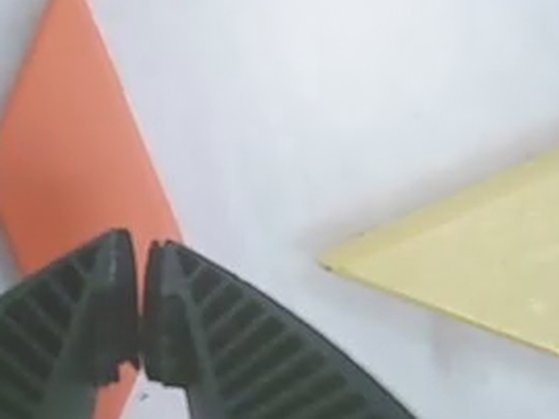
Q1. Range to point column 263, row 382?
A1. Its depth is about 4.1 inches.

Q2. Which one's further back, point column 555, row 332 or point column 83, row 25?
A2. I think point column 555, row 332.

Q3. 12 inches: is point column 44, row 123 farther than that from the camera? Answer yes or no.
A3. no

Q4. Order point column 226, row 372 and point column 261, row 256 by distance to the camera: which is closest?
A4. It looks like point column 226, row 372 is nearer.

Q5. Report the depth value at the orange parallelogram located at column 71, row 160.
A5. 5.9 inches from the camera.

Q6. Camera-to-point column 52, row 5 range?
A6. It's roughly 5.7 inches from the lens.

